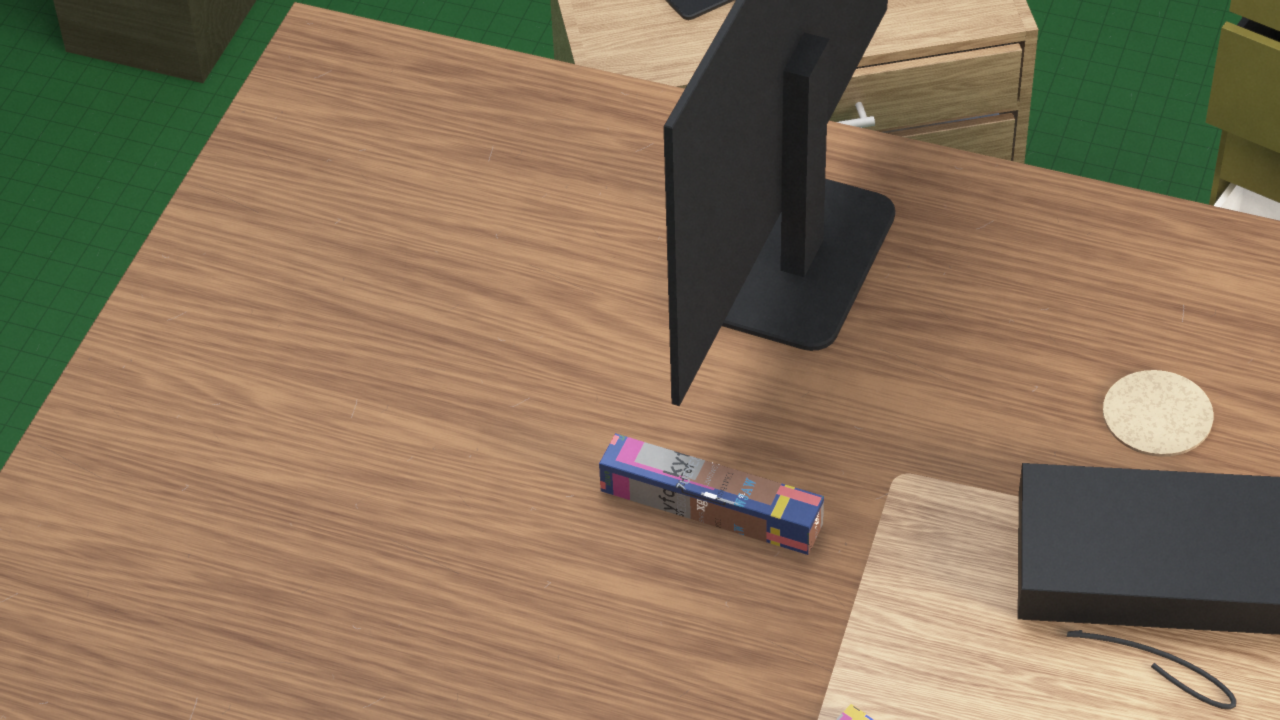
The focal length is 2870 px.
What's the distance between the monitor located at x=767, y=183 and the box located at x=711, y=493? In feet, please. Round it.

1 foot

Work out how far the box located at x=711, y=493 is from the camera's viewpoint.
(A) 9 feet
(B) 15 feet

(A)

I'd like the distance from the camera to the point at x=715, y=185.
(A) 4 feet
(B) 2 feet
(C) 8 feet
(D) 1 foot

(C)

How far is the point at x=771, y=239 from me, looking through this camera?
(A) 9 feet
(B) 18 feet

(A)

How far away does the monitor located at x=767, y=183 sit from the point where this was shot?
(A) 3 feet
(B) 9 feet
(C) 4 feet
(D) 6 feet

(B)

